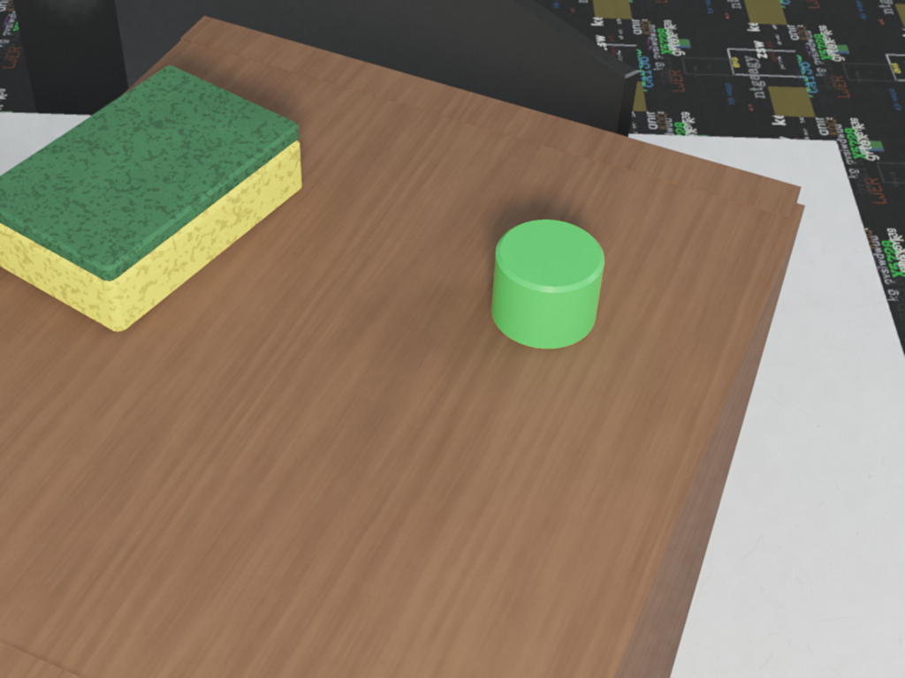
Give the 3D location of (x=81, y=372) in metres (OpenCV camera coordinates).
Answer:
(-0.107, 0.010, 0.392)

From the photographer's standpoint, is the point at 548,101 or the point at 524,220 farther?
the point at 548,101

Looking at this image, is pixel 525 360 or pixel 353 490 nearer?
pixel 353 490

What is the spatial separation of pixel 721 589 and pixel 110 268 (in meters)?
0.652

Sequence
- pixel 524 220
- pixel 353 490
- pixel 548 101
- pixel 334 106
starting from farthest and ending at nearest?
pixel 548 101, pixel 334 106, pixel 524 220, pixel 353 490

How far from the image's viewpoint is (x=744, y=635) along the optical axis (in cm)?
91.5

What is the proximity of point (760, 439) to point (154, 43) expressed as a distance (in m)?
0.538

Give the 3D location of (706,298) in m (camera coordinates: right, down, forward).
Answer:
(0.079, -0.013, 0.424)

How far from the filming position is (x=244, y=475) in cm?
36.8

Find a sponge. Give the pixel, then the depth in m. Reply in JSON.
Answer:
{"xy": [144, 194], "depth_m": 0.407}

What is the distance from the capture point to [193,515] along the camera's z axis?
1.174ft

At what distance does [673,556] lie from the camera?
39.6cm

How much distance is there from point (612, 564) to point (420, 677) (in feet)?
0.196

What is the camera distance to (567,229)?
1.332 feet

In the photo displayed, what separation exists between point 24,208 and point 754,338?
225 millimetres

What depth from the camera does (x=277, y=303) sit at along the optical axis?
0.415m

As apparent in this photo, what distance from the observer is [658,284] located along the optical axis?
42.8 cm

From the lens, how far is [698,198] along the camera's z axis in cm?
45.9
